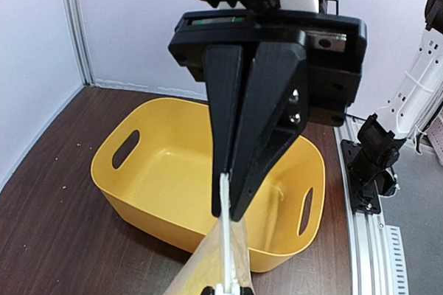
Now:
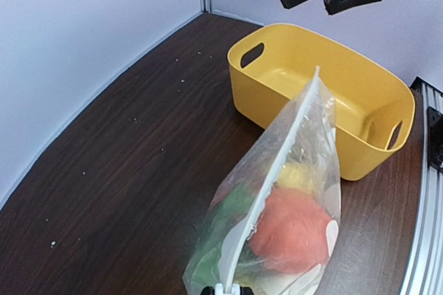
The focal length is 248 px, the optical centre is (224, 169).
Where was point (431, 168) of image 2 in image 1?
[357, 214]
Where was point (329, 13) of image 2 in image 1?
moved
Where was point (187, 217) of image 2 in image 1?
out of view
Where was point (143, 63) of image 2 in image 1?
[24, 167]
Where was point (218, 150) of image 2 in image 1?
[113, 273]
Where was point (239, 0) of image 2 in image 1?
[118, 65]
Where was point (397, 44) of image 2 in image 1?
hidden
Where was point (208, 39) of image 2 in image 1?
[87, 123]
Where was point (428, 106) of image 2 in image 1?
[342, 140]
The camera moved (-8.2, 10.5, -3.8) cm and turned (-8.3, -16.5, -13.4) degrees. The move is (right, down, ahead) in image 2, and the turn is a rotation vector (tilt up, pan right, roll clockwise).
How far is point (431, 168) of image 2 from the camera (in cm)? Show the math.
Same point in image 1: (357, 214)
Lens distortion: too large to triangulate
Depth by eye ≈ 39.8 cm
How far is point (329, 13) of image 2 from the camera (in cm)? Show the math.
Same point in image 1: it moved, so can't triangulate
Depth by eye ≈ 16.2 cm
